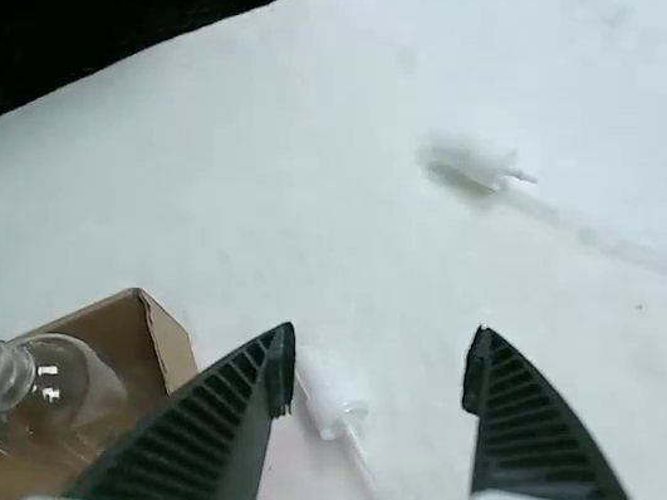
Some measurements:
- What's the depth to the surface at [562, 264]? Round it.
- 28 cm
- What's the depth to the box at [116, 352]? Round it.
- 27 cm
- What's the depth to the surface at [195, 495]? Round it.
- 8 cm
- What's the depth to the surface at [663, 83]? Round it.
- 33 cm
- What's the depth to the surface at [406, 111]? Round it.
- 35 cm
